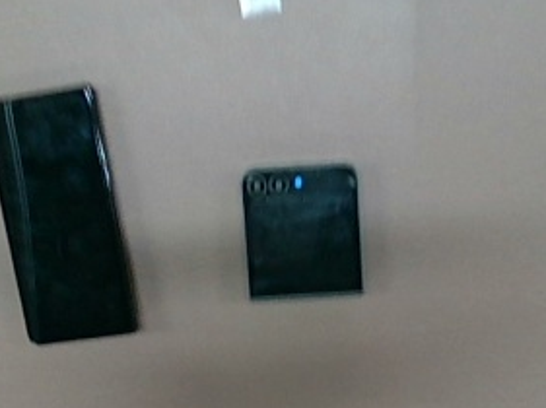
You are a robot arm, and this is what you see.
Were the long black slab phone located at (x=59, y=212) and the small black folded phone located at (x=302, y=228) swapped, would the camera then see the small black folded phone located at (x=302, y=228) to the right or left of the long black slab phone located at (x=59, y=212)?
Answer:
Left
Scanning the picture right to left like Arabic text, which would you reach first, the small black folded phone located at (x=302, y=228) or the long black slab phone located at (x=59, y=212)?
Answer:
The small black folded phone
